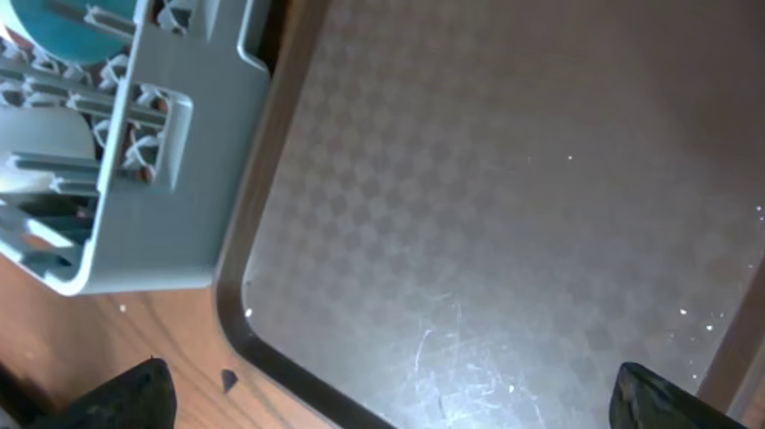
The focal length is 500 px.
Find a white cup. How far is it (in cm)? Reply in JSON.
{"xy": [5, 148], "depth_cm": 35.6}
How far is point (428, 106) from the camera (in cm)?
29.1
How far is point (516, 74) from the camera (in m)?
0.268
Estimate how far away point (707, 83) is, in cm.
22.7
